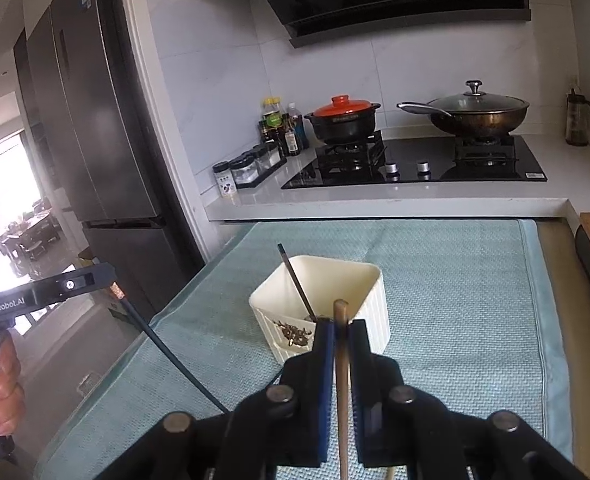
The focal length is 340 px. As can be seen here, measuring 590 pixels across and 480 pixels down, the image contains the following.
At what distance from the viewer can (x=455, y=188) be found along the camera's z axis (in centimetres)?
73.0

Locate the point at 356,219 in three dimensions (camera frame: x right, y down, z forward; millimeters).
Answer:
(155, -52, 836)

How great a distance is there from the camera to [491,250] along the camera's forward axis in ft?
1.925

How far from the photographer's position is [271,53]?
127.8 cm

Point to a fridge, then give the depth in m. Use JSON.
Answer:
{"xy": [88, 108], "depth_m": 1.030}

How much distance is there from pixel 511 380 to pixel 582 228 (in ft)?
1.120

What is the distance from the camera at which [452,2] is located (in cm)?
79.6

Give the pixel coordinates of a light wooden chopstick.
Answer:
[343, 407]

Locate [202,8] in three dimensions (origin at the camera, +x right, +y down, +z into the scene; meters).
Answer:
(-0.362, -0.820, 0.958)

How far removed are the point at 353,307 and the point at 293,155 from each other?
94.6 centimetres

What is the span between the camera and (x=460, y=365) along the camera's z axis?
0.393 meters

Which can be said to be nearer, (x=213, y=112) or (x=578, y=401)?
(x=578, y=401)

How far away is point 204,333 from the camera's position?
2.020 feet

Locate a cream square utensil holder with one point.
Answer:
(328,303)

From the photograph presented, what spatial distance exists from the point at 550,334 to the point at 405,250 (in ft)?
1.165

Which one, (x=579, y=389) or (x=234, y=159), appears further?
(x=234, y=159)

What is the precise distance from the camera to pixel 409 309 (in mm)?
526

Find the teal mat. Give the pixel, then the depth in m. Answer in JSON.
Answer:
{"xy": [453, 298], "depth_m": 0.518}

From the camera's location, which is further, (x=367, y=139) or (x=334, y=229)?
(x=367, y=139)

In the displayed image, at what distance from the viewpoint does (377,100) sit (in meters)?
1.201

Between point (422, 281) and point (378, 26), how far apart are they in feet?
2.979
